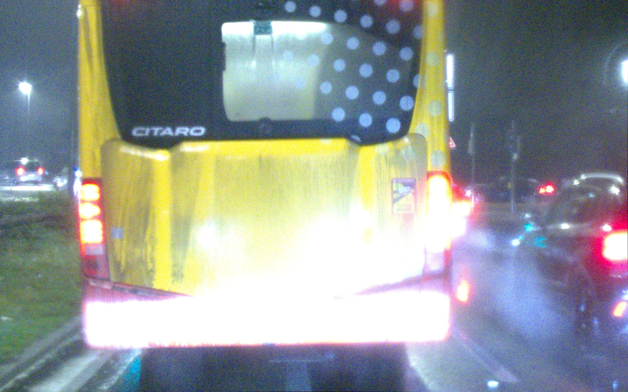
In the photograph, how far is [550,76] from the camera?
10.9 metres

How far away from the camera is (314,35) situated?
281 inches

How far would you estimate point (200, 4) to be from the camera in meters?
7.11

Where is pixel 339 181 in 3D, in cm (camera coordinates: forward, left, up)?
(715, -17, 7)

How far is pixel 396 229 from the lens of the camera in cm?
717

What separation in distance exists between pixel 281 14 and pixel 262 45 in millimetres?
263

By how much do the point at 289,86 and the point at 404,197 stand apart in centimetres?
102

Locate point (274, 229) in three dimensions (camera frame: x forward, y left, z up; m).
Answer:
(7.13, 0.24, -0.24)

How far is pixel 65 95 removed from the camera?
7.17 metres

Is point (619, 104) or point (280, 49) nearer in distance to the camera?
point (280, 49)

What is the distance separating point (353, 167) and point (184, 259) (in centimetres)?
122

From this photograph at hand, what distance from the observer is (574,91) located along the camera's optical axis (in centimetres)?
1130

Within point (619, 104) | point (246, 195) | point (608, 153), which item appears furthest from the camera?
point (619, 104)

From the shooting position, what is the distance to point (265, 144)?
7.16 m

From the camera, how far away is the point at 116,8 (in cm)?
713

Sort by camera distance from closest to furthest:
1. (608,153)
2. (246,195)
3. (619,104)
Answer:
1. (246,195)
2. (608,153)
3. (619,104)

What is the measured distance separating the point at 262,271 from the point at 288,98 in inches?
43.8

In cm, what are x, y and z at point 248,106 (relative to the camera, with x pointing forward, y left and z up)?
(713, 40, 54)

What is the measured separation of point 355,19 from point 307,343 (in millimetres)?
2075

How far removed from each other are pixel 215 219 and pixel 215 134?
54 centimetres

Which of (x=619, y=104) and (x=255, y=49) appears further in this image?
(x=619, y=104)

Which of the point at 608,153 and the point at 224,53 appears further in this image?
the point at 608,153

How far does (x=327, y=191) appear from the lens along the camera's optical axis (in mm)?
7138
